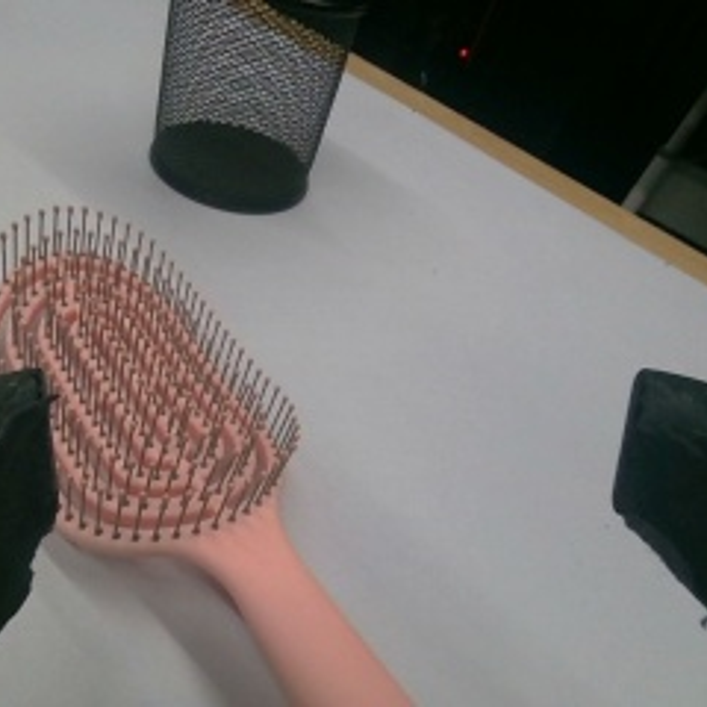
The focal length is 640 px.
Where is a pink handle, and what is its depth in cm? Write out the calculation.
Pixel: (328, 670)
Edge pixels: (263, 648), (330, 601)
Apparent span = √((330 − 263)² + (648 − 601)²) = 82 px
Real span ≈ 2.0 cm
Depth = focal length × real span / apparent span = 640 × 2.0 / 82 = 15.6 cm
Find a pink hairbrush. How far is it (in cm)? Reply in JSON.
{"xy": [172, 419], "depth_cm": 18.6}
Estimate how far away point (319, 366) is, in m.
0.244
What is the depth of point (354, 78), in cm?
52.6
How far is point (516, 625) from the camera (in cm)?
18.4
